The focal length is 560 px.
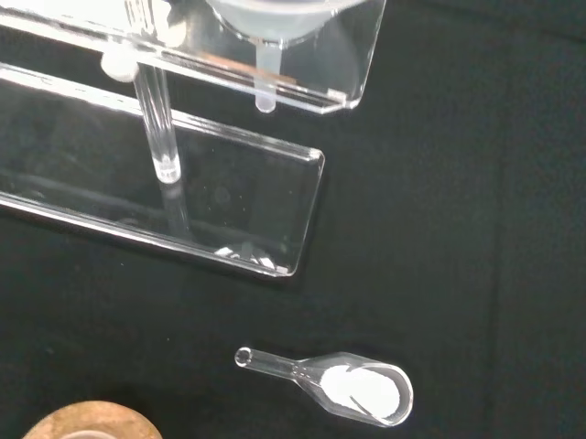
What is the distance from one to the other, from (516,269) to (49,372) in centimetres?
30.4

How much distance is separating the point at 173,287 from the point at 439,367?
17.4 cm

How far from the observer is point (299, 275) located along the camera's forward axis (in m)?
0.36

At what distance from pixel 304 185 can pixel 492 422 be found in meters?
0.19

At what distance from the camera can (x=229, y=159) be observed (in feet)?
1.28

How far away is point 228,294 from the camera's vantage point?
0.35 m

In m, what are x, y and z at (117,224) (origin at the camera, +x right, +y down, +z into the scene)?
(-0.115, 0.003, 0.362)

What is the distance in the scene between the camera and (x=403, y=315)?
36.3 cm

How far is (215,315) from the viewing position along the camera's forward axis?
34.8 cm

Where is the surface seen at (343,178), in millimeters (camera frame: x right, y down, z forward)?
(34, -30, 396)

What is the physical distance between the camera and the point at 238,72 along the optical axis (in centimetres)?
20.2

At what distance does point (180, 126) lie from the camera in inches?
15.56

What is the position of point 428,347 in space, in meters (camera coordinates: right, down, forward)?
(0.085, 0.081, 0.357)

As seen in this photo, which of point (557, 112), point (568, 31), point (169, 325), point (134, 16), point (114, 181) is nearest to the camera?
point (134, 16)

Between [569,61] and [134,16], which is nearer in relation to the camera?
[134,16]

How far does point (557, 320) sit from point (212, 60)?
29.5cm

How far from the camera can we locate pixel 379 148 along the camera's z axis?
0.41 metres

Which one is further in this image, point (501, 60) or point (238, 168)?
point (501, 60)

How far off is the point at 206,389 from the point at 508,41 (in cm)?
36.0

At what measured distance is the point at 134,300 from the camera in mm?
345

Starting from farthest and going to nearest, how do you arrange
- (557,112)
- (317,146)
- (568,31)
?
(568,31) → (557,112) → (317,146)

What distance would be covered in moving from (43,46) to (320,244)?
24.5 centimetres

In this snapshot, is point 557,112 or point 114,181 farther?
point 557,112
